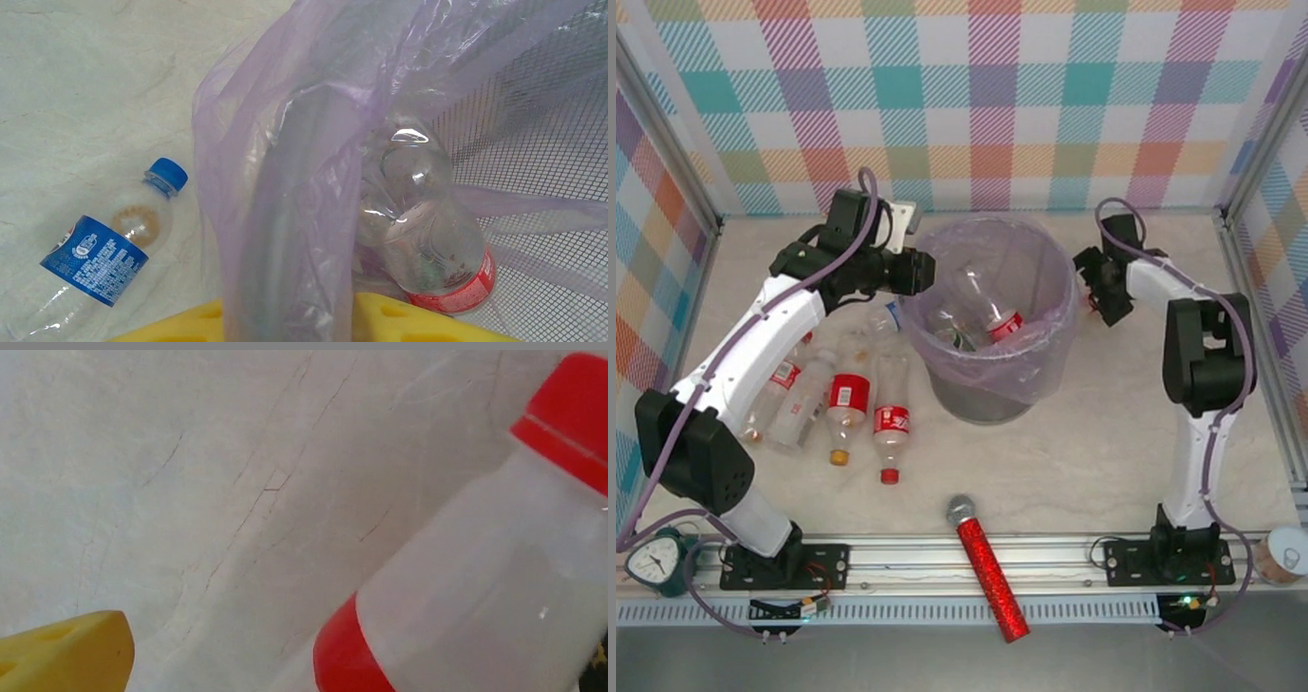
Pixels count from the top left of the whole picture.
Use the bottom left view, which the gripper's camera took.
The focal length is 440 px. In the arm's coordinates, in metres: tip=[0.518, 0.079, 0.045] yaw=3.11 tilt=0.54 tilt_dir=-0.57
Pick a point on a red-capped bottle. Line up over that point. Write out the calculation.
Red-capped bottle: pixel (503, 579)
Going straight down, the gripper lands at: (349, 632)
Error right in the picture ≈ 0.029 m
Error up in the picture ≈ 0.019 m
Picture right, in the arm's axes = (cos(yaw), sin(yaw)) = (cos(3.11), sin(3.11)) = (-1.000, 0.032)
Picture up, in the arm's axes = (-sin(yaw), cos(yaw)) = (-0.032, -1.000)
Move = error right · picture right + error up · picture up = 0.029 · (-1.000, 0.032) + 0.019 · (-0.032, -1.000) = (-0.030, -0.018) m
Goal = tip + move = (0.518, 0.079) + (-0.030, -0.018) = (0.488, 0.061) m
Distance to move = √((-0.030)² + (-0.018)²) = 0.035 m
Lined up to begin with (within 0.02 m)? 0.035 ≥ 0.02, so no
